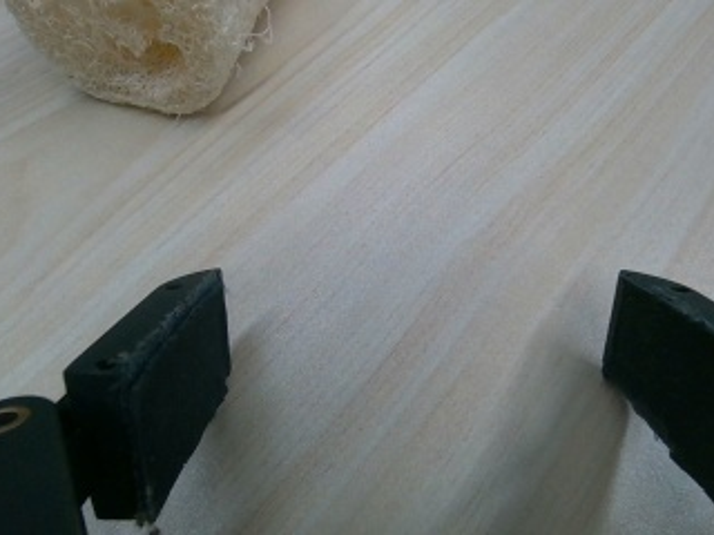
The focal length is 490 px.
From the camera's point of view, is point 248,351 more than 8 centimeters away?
Yes.
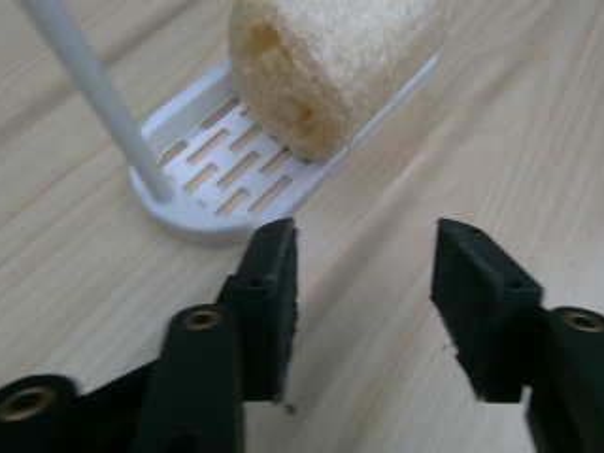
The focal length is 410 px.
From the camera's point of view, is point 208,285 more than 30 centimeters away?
No.
